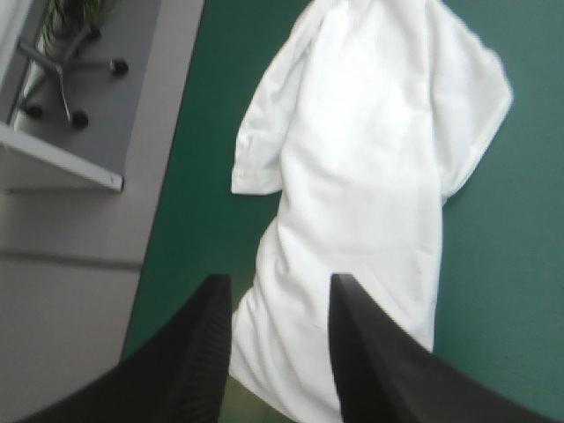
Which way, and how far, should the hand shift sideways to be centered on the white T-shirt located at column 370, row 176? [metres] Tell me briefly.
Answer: Estimate: 0.081 m right.
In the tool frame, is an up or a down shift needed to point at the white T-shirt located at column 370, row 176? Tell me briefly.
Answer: Move the gripper down.
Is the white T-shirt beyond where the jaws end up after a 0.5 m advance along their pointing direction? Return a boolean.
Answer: False
